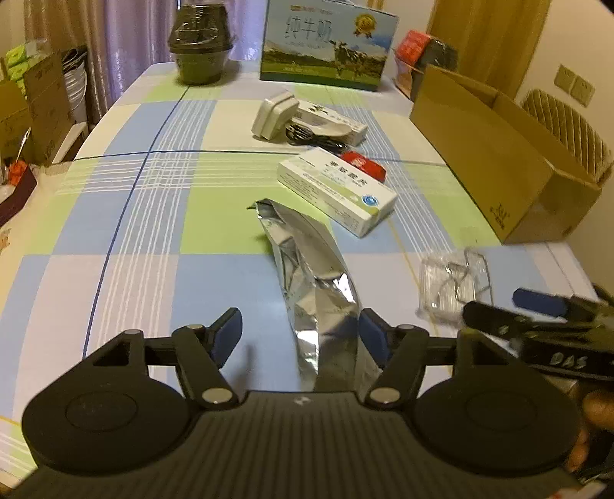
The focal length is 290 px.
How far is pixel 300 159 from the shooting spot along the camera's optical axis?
12.57 inches

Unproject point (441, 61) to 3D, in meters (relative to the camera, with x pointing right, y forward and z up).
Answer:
(0.313, 0.486, 0.406)

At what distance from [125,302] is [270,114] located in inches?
10.78

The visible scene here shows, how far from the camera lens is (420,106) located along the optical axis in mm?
470

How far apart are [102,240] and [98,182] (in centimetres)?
10.3

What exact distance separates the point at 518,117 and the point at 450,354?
60.3cm

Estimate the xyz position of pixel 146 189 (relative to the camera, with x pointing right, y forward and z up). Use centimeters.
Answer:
(-17.3, 28.4, 6.0)

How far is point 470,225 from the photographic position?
1.077 feet

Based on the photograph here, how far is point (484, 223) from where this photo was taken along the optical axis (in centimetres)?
33.8

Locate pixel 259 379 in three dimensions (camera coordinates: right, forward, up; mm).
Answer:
(-29, 180, -94)

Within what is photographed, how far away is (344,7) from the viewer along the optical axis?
418mm

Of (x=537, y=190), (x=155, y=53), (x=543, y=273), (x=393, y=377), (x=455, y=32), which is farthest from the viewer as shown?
(x=155, y=53)

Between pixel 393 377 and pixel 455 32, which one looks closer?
pixel 393 377

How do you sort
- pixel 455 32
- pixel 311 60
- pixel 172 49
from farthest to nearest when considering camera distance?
pixel 455 32 → pixel 311 60 → pixel 172 49

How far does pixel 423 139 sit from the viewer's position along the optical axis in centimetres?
46.6

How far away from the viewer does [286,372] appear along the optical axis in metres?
0.187

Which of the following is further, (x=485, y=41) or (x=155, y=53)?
(x=155, y=53)

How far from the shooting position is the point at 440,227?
315 millimetres

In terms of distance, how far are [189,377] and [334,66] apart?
0.627 m

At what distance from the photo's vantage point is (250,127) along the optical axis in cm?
39.6

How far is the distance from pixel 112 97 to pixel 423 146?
5.238 feet

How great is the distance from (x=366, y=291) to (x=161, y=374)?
17.8cm

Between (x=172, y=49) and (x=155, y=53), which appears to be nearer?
(x=172, y=49)
